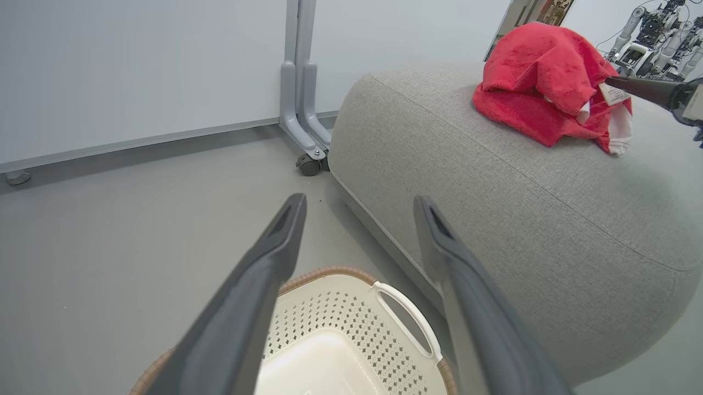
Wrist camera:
1. Is the camera closer to the surface at (x=520, y=115) than to the surface at (x=316, y=231)?
yes
2. I want to know how far the surface at (x=289, y=142) is from the surface at (x=441, y=194).
58.1 centimeters
3. Which of these is closer to the viewer: the surface at (x=581, y=302) or the surface at (x=441, y=194)?
the surface at (x=581, y=302)
4. Does the gap between the lens and the surface at (x=211, y=187) exceed 200 centimeters?
no
5. Can you measure the surface at (x=520, y=115) to the surface at (x=559, y=141)?
6.1 centimeters
6. Depth-wise, which is further back, the surface at (x=559, y=141) or the surface at (x=289, y=142)?
the surface at (x=289, y=142)
